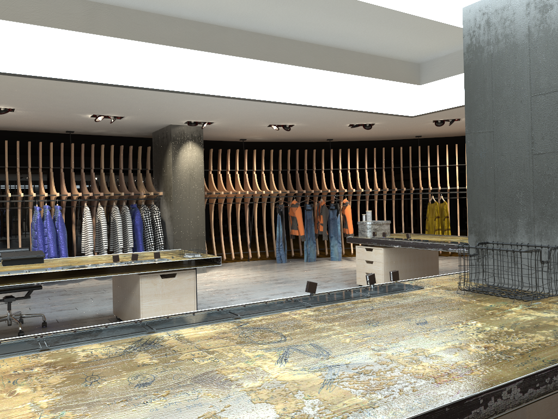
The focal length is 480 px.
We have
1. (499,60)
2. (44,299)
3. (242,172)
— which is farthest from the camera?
(242,172)

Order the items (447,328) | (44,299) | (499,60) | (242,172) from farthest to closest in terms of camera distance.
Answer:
(242,172), (44,299), (499,60), (447,328)

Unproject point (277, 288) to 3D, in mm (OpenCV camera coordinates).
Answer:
(-29, 1318, 7268)

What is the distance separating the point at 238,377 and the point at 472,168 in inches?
88.9

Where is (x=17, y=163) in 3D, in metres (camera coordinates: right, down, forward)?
(-4.69, -0.67, 8.67)

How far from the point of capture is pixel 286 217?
1936 centimetres

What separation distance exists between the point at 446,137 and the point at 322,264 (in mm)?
5279

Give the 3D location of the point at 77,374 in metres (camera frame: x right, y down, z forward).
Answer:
(-0.66, 0.56, 1.57)

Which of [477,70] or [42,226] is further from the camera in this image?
[42,226]

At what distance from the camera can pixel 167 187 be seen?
9071mm

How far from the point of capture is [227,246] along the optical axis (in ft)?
48.7

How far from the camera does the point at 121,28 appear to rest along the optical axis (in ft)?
11.8

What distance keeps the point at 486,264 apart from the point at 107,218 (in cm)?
1480

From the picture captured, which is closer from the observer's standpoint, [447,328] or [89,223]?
[447,328]

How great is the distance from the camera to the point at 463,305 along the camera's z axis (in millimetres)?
2449

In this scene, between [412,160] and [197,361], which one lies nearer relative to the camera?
[197,361]

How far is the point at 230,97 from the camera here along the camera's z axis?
223 inches

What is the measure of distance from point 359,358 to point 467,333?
0.56 metres

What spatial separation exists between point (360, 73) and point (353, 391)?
3.93m

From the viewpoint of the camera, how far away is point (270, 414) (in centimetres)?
124

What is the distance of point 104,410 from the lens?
4.23 ft

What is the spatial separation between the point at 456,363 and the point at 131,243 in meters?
7.72

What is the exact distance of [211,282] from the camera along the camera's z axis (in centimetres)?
803
